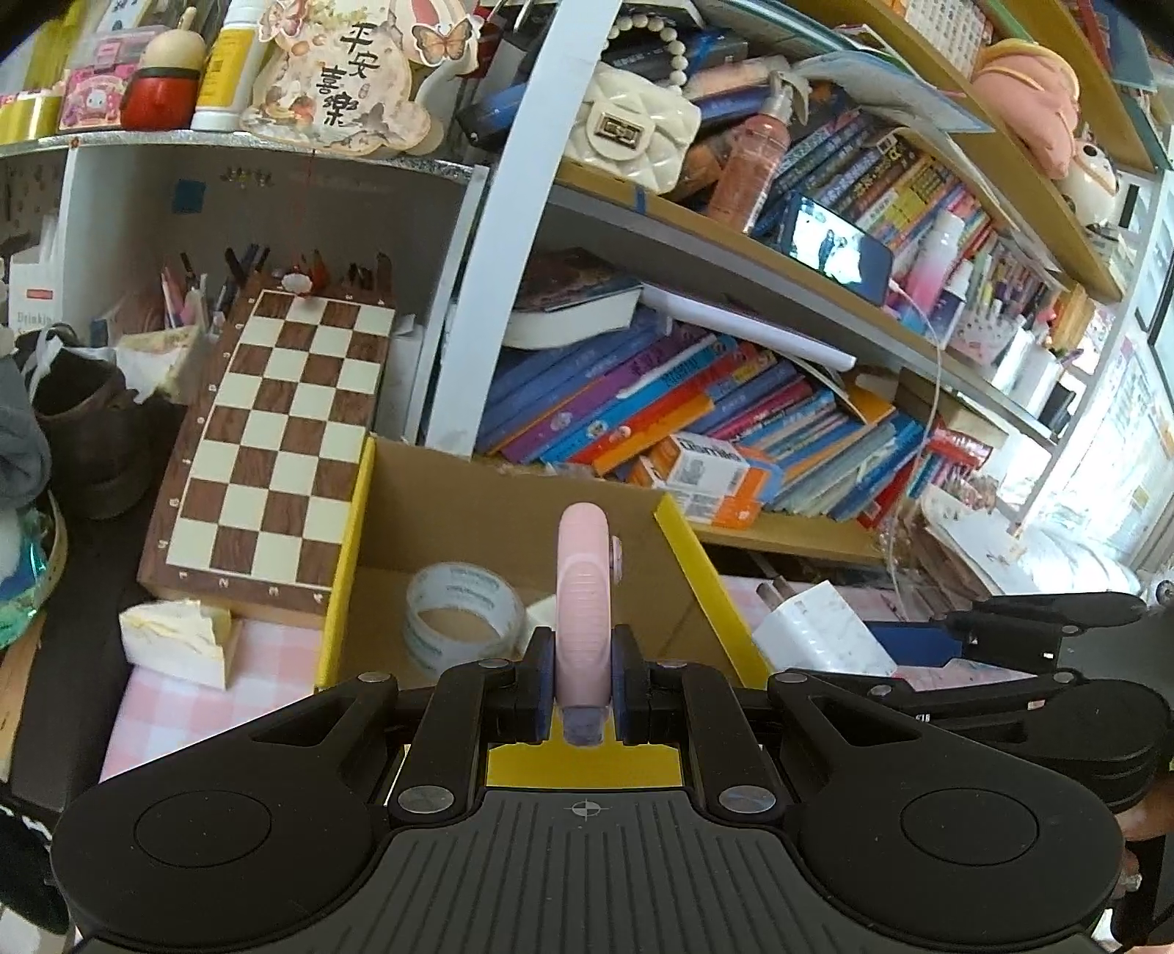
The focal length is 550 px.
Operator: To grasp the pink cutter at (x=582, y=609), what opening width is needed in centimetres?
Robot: 1.5 cm.
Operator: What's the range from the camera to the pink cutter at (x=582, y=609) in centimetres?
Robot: 14.6 cm.
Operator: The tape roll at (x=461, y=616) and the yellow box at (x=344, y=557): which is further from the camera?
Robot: The tape roll.
